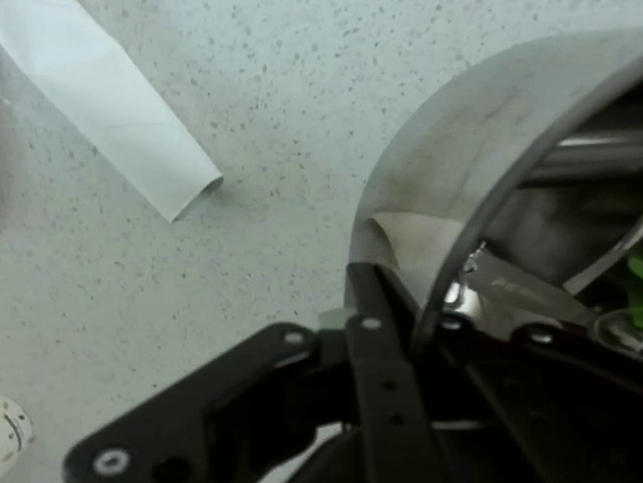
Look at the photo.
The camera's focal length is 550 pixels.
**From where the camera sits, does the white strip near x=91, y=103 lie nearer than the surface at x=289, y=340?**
No.

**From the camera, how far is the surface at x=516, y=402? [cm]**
About 9.5 cm.

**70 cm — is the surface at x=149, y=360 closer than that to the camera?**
Yes.

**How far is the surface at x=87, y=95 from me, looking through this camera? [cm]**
About 29.4 cm.

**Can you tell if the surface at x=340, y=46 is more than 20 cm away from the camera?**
Yes.

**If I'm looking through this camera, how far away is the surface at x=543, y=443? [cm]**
About 8.4 cm.

